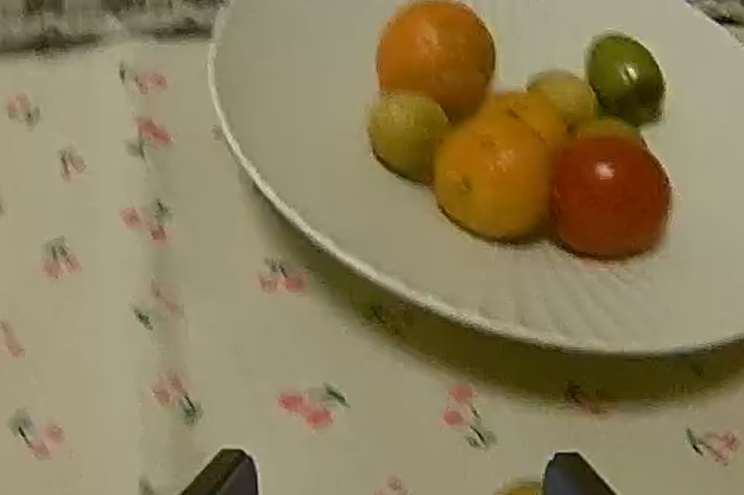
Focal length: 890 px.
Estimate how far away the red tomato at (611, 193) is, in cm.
26.5
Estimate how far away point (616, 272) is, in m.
0.26
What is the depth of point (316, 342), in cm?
24.4
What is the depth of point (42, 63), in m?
0.30
